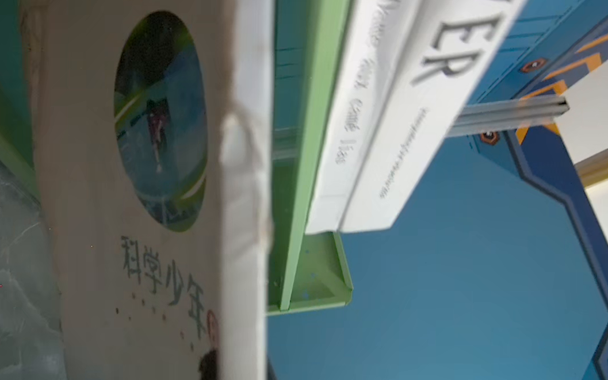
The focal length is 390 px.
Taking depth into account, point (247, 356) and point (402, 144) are 7.2 inches apart.
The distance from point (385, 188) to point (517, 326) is 25.6 inches.
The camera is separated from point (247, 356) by 2.6 inches.
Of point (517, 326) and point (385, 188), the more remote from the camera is point (517, 326).
